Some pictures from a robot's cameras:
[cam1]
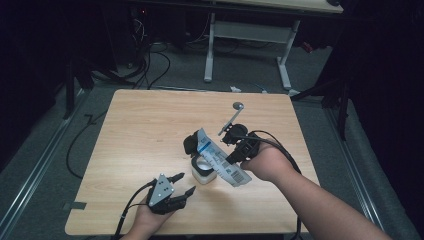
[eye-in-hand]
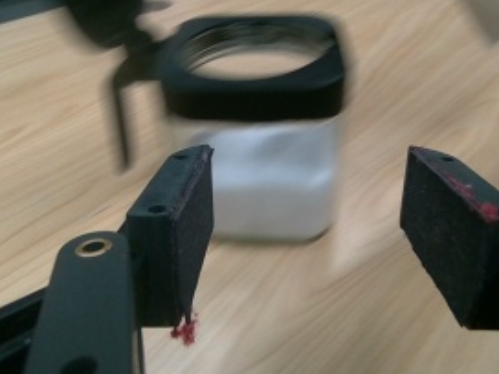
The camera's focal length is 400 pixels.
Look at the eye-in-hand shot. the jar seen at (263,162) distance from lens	6 in.
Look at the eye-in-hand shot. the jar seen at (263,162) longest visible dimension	4 in.
